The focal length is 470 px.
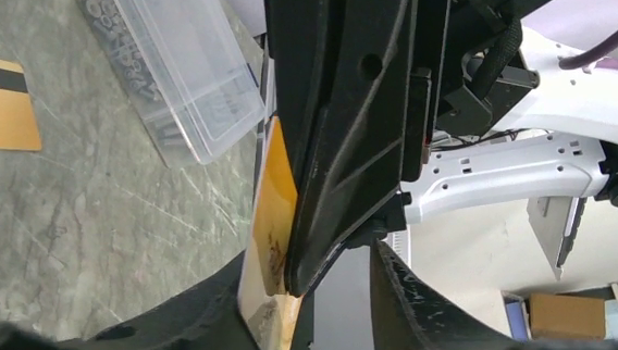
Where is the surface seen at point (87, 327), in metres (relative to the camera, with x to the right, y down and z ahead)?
(-0.132, 0.091, 0.286)

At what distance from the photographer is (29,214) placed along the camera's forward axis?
27.3cm

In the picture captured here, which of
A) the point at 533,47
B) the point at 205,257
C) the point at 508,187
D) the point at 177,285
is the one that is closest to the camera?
the point at 533,47

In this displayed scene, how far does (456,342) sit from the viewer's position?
6.8 centimetres

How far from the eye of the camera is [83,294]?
0.950 feet

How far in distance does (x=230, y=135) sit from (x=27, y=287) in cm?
19.6

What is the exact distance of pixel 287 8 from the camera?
6.59 inches

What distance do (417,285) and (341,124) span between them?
75 mm

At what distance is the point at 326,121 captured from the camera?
0.162 m

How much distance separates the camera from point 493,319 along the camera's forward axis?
236.6 centimetres

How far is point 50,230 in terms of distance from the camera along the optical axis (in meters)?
0.282

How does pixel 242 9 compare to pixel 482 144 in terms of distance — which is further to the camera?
pixel 242 9

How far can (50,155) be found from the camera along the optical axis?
297 millimetres

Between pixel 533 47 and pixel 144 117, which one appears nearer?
pixel 533 47

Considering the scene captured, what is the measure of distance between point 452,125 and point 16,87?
0.263 meters

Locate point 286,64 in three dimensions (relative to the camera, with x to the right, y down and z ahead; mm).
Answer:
(-7, -39, 168)

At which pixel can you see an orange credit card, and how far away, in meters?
[270,214], 0.140 meters

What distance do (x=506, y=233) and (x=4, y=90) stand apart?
1.757 m

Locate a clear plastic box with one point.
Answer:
[160,38]
